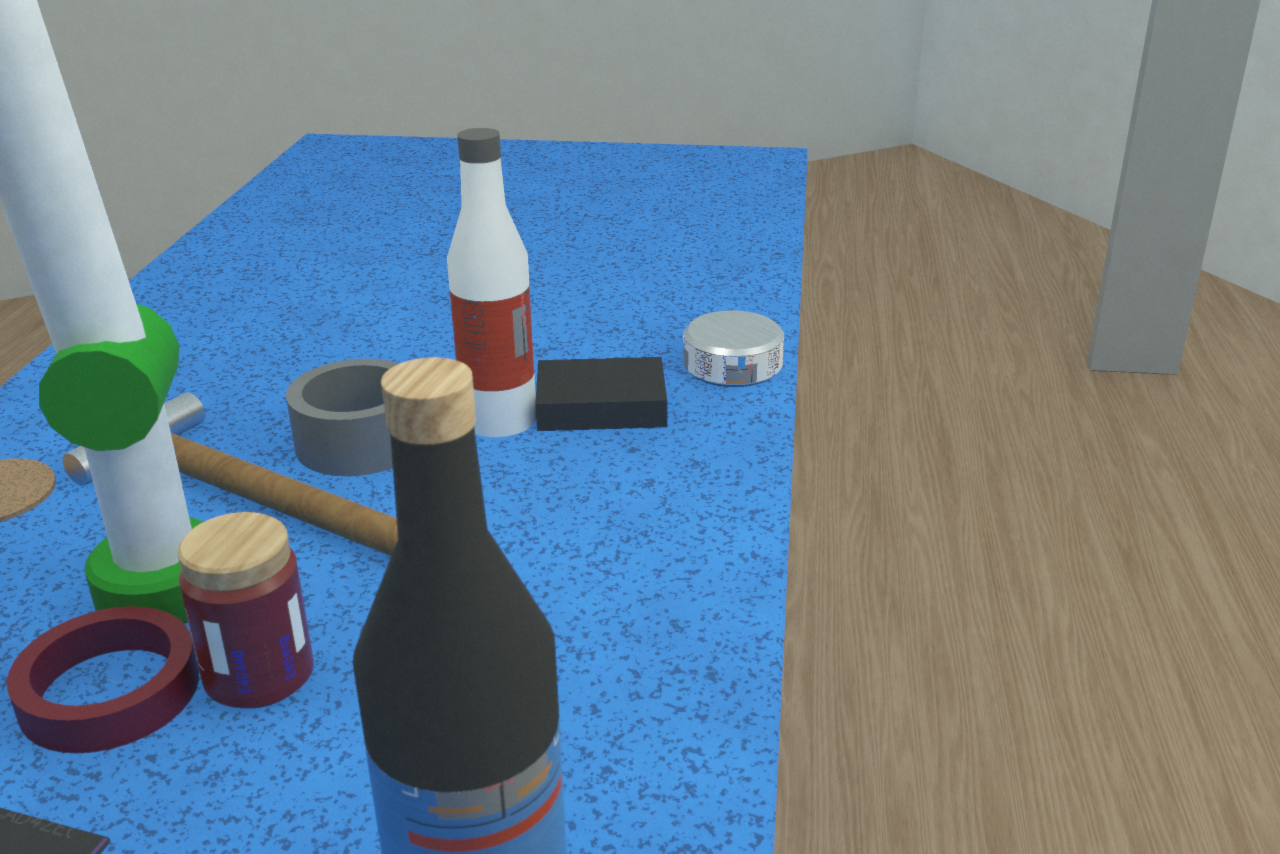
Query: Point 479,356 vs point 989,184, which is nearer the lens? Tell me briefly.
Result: Point 479,356, by the look of it.
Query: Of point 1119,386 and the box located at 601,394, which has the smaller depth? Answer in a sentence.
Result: The box located at 601,394 is in front.
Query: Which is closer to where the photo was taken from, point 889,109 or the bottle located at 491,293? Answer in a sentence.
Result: It looks like the bottle located at 491,293 is nearer.
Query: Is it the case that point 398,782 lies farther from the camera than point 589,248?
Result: no
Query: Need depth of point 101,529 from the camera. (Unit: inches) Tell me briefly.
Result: 35.0in.
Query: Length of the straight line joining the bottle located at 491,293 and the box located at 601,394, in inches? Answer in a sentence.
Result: That's roughly 4.9in.
